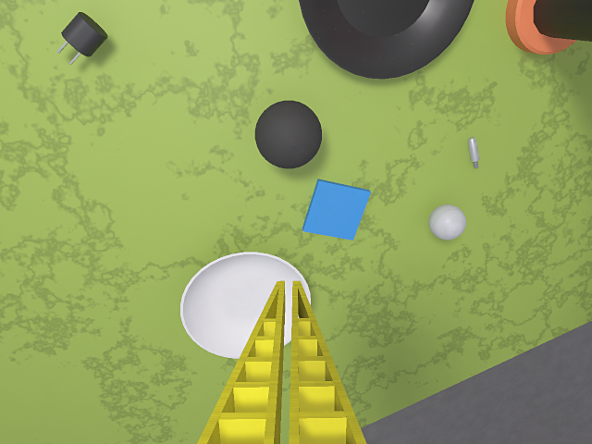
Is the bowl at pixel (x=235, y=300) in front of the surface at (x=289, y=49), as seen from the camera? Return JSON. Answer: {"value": false}
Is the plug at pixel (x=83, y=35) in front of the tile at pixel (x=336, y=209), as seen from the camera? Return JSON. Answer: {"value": true}
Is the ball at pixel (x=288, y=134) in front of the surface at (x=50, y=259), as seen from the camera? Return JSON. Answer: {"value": true}
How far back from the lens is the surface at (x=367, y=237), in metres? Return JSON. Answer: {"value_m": 0.546}
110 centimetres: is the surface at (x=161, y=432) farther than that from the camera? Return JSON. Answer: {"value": false}
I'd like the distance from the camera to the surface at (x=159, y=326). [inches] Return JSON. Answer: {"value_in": 21.7}
